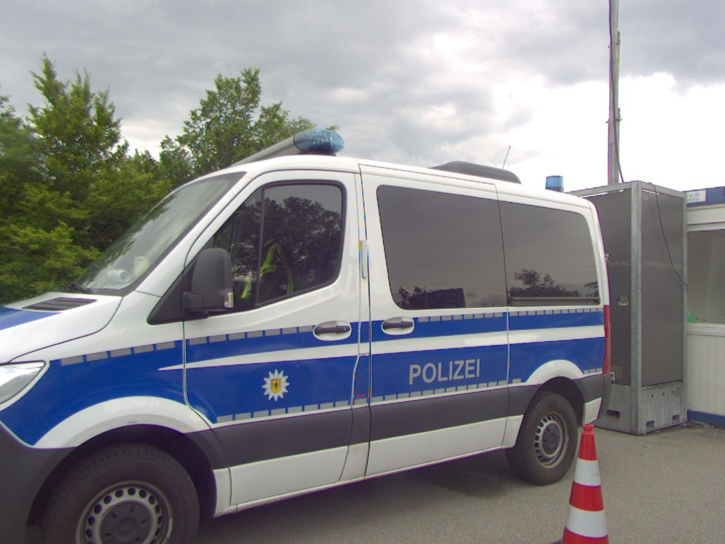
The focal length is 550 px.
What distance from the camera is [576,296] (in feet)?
15.0

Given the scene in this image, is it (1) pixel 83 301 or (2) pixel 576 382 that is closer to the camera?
(1) pixel 83 301

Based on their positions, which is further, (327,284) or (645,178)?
(645,178)

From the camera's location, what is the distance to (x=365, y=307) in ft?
11.1

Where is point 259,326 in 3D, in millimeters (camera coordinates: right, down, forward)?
(-566, 287, 2987)

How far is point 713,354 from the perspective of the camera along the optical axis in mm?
6791

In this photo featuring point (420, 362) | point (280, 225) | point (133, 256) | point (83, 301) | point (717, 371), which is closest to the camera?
point (83, 301)

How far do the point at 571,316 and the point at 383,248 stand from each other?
210 cm

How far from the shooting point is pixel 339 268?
3320mm

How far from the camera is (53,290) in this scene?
278 centimetres

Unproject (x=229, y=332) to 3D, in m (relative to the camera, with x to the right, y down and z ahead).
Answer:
(-0.70, 0.30, 2.85)

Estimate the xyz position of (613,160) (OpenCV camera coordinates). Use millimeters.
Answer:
(3093, -1320, 7066)

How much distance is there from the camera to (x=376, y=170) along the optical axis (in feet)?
11.8

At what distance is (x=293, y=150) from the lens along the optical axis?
3457 millimetres

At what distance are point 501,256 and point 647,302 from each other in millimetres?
3273

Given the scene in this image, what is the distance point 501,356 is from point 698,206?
174 inches

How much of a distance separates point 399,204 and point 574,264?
1.76 metres

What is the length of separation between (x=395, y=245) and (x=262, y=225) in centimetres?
152

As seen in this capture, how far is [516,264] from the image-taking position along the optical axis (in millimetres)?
4340

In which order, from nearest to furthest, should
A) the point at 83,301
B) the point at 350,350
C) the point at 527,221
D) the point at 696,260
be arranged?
the point at 83,301 < the point at 350,350 < the point at 527,221 < the point at 696,260

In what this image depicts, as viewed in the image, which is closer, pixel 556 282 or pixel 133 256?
pixel 133 256

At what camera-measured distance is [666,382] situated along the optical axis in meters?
6.91

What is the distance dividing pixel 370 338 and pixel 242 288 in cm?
165
